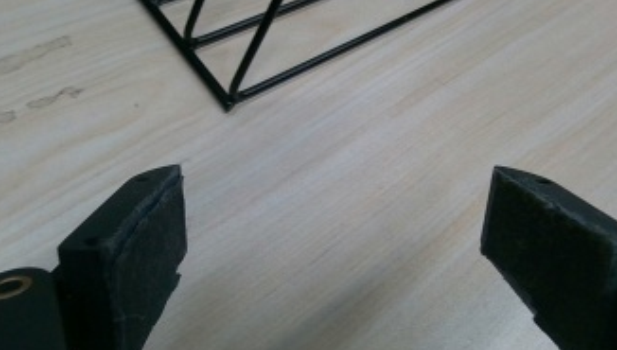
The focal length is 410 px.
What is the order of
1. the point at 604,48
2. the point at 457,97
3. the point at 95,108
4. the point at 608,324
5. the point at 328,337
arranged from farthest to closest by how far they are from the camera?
1. the point at 604,48
2. the point at 457,97
3. the point at 95,108
4. the point at 328,337
5. the point at 608,324

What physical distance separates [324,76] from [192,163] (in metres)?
0.067

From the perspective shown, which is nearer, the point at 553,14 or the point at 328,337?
the point at 328,337

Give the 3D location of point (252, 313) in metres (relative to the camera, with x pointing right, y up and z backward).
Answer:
(-0.017, -0.041, -0.122)

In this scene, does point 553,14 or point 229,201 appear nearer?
point 229,201

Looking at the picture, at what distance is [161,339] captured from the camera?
0.114 m

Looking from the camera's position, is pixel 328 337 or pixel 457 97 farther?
pixel 457 97

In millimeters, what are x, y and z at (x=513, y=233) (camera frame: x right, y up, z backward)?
(43, -12, -87)

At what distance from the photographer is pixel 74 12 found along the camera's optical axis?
166mm

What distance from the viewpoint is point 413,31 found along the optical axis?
0.192 meters

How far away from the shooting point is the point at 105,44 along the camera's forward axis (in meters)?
0.160

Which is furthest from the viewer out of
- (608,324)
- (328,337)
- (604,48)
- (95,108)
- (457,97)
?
(604,48)

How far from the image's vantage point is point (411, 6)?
0.202m

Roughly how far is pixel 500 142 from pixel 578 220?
0.103 meters

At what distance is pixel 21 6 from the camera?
16.3 cm

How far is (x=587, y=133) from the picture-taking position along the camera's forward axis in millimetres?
178

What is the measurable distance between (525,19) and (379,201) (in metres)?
0.140

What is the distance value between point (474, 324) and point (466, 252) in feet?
0.077

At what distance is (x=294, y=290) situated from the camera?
12.7cm

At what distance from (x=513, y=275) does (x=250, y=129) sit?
0.099 metres

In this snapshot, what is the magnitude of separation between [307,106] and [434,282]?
7.9 cm

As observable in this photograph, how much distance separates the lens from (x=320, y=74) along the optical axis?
0.170 meters

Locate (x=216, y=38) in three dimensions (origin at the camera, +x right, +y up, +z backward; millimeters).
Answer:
(-39, 58, -170)
